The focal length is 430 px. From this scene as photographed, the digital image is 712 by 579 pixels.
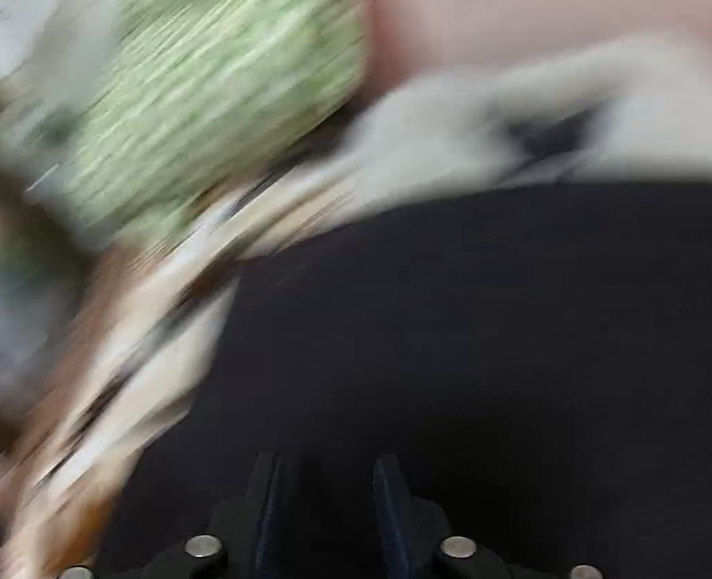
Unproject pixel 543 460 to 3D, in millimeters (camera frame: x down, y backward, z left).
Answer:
(47, -107, -55)

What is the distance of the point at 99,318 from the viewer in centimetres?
56.9

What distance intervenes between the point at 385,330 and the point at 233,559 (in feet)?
0.356

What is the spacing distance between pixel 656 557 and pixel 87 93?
46.02 inches

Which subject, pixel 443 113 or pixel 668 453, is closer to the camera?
pixel 668 453

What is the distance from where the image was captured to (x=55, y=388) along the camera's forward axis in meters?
0.510

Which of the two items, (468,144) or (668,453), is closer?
(668,453)

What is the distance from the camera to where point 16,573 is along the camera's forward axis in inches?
11.08

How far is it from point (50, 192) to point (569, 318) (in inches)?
41.74

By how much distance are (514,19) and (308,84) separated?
0.732 ft

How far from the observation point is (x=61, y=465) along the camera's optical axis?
374mm

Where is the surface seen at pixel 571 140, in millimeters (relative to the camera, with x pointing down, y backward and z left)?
(-119, -285, -165)

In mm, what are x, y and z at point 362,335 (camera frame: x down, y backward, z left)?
(18, -168, -3)

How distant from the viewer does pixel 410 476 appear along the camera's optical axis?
4.71 inches

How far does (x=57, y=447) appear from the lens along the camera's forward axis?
403 mm

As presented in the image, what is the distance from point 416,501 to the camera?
0.091 m

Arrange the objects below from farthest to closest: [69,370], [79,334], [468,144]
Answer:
1. [79,334]
2. [69,370]
3. [468,144]

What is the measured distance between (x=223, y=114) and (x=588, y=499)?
465mm

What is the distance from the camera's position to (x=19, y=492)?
1.244 feet

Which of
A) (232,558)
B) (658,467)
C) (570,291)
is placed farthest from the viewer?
(570,291)

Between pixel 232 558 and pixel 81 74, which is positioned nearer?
pixel 232 558

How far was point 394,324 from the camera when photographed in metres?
0.164

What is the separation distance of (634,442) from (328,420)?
10.3cm
